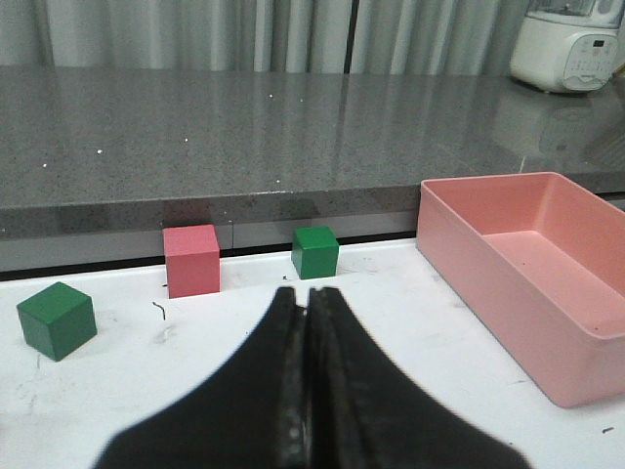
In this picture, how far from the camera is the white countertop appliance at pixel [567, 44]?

about 1147 mm

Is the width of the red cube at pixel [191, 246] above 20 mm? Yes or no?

yes

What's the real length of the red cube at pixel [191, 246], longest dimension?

about 83 mm

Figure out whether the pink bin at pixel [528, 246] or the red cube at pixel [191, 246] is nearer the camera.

the red cube

